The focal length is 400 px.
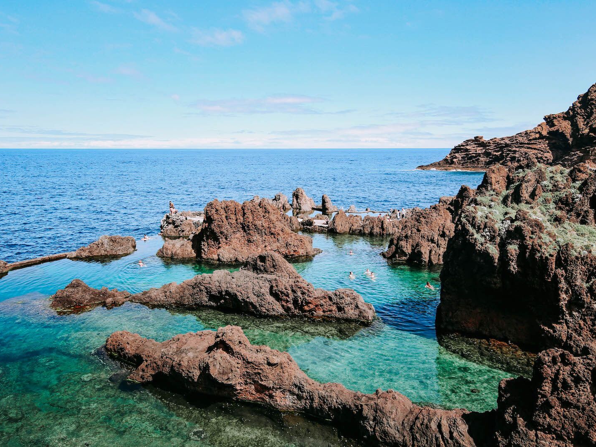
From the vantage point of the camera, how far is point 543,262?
14397mm

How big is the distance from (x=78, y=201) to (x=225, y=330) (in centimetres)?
7458

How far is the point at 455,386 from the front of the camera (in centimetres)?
1491

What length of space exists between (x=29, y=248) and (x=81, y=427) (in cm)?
3587

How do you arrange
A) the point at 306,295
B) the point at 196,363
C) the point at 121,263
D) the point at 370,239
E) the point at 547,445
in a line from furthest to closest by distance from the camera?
the point at 370,239 → the point at 121,263 → the point at 306,295 → the point at 196,363 → the point at 547,445

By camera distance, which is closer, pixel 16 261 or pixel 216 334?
pixel 216 334

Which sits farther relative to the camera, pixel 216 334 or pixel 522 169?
pixel 522 169

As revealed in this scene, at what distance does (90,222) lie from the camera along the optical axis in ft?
188

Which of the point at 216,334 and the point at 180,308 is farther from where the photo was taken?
the point at 180,308

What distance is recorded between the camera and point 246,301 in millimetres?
22483

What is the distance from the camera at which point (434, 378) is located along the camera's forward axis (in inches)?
613

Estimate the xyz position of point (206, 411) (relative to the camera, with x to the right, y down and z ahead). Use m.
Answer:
(-3.11, 6.43, 13.84)

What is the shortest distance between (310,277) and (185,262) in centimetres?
1190

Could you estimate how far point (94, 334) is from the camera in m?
20.6

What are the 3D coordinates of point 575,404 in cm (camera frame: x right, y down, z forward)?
(656, 427, 945)

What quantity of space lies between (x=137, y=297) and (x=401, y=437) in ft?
62.7

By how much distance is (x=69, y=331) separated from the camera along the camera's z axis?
21.1m

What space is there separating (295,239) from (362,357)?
19.1 meters

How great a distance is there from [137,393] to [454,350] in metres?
13.1

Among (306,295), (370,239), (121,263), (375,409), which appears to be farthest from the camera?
(370,239)

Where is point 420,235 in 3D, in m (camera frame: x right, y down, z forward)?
(10.05, 0.97, 33.04)

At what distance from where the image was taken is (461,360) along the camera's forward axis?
664 inches

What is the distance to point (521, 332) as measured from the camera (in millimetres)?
16996
